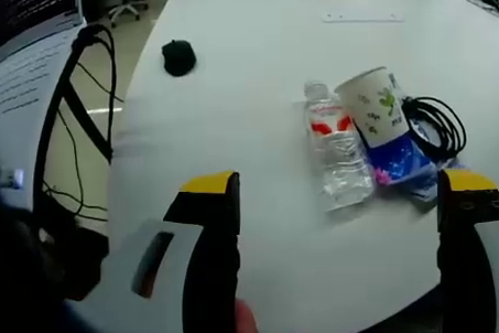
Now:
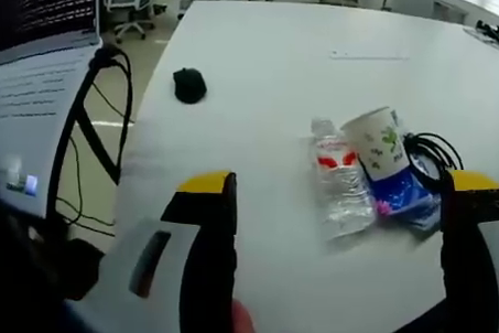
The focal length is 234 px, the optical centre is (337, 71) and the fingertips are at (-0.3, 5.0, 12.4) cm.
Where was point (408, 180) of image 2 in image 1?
[408, 147]
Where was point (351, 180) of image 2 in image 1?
[347, 146]
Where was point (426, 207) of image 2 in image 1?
[428, 177]
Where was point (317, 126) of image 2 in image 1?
[310, 90]
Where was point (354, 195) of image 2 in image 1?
[350, 164]
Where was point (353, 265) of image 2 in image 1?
[352, 239]
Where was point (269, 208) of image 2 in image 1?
[263, 180]
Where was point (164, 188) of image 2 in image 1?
[154, 164]
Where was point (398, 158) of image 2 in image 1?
[396, 122]
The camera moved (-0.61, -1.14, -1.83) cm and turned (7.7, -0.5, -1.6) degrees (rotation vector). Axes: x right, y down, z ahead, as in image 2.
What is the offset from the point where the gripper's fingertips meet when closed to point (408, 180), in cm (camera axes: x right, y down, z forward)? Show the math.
In image 1: (408, 147)
Lens distortion: too large to triangulate
Depth by eye ~ 27.1 cm
Right of the camera ~ 9.2 cm
Down from the camera ~ 14.2 cm
From the fingertips = (right, down, depth) - fingertips = (9.2, 14.2, 27.1) - (-0.3, 5.0, 12.4) = (9.5, 9.2, 14.7) cm
Between the fingers? no
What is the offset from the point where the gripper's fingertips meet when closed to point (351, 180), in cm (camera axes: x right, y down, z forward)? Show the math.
In image 1: (347, 146)
Lens distortion: small
Corrected for the turn = (347, 146) rotated by (-7.7, 0.5, 1.6) degrees = (347, 183)
Parallax in x = 347 - 351 = -4 px, too small to triangulate
Depth by eye ~ 25.3 cm
Right of the camera ~ 1.6 cm
Down from the camera ~ 12.7 cm
From the fingertips = (right, down, depth) - fingertips = (1.6, 12.7, 25.3) - (-0.3, 5.0, 12.4) = (1.9, 7.7, 12.9) cm
Between the fingers? no
